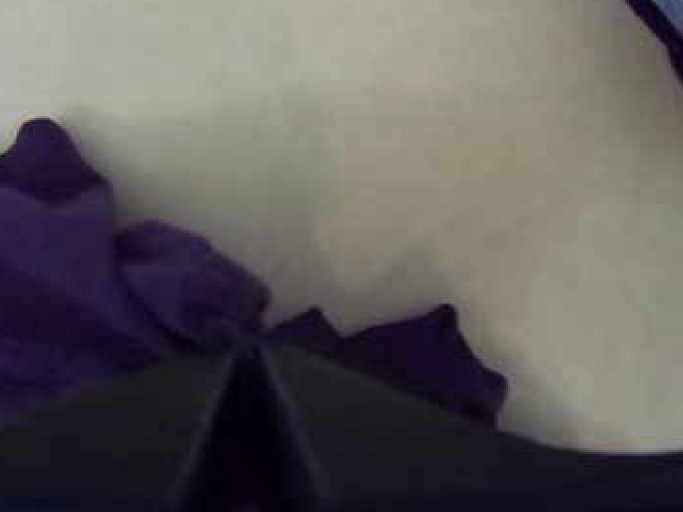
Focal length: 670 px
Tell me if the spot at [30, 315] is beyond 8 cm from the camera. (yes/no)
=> Yes.
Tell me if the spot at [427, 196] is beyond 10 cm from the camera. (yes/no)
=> Yes.
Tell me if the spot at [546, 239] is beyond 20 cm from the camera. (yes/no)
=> Yes.
